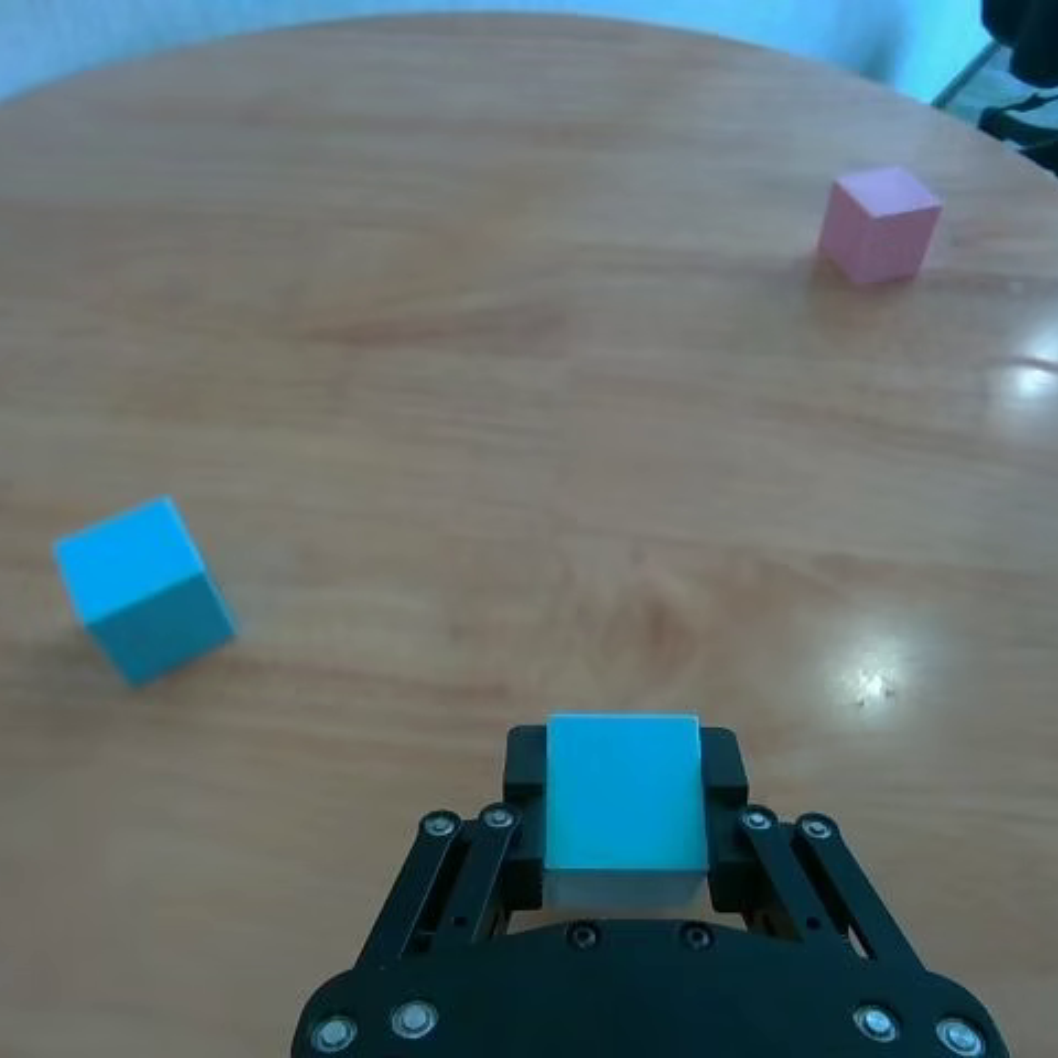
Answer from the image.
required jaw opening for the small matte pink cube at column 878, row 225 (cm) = 4
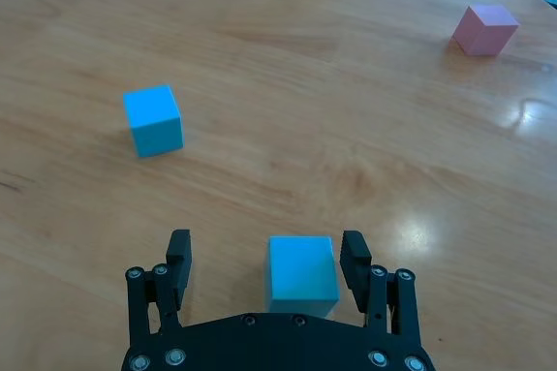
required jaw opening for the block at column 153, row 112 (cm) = 3
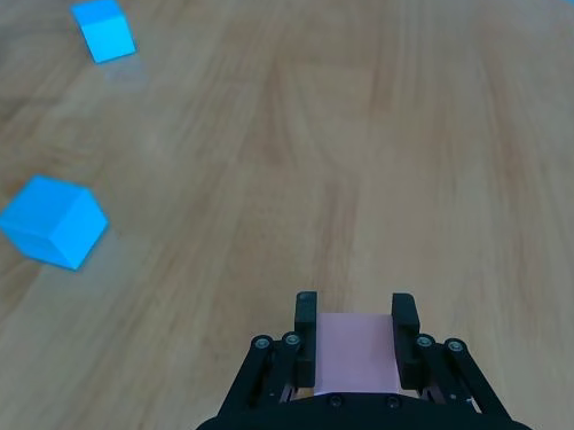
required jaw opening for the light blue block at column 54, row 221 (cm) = 4
